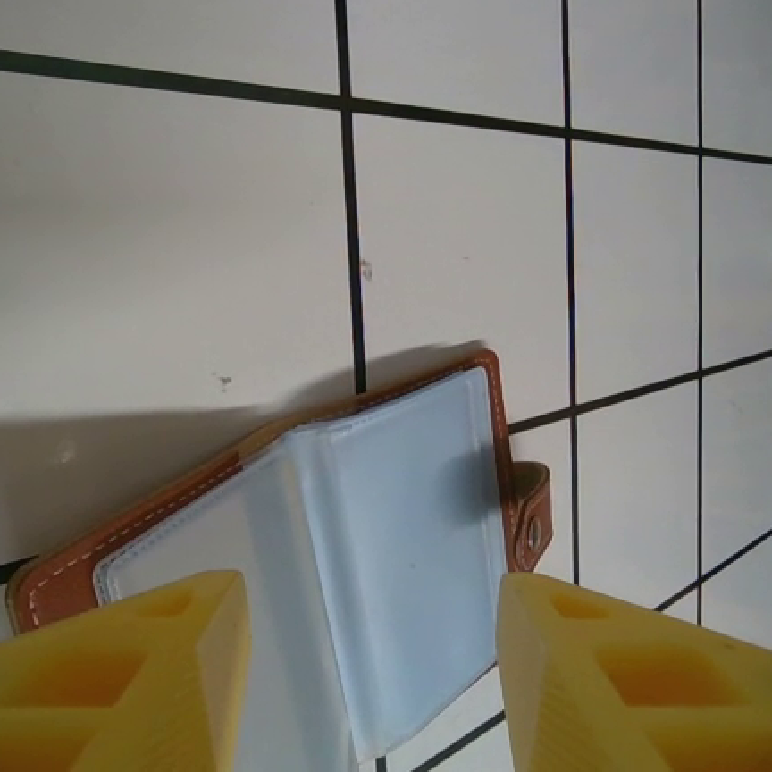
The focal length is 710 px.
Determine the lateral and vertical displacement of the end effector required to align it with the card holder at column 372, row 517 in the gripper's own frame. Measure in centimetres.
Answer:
0.1 centimetres right; 5.1 centimetres down
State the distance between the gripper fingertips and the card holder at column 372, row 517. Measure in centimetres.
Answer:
9.4 centimetres
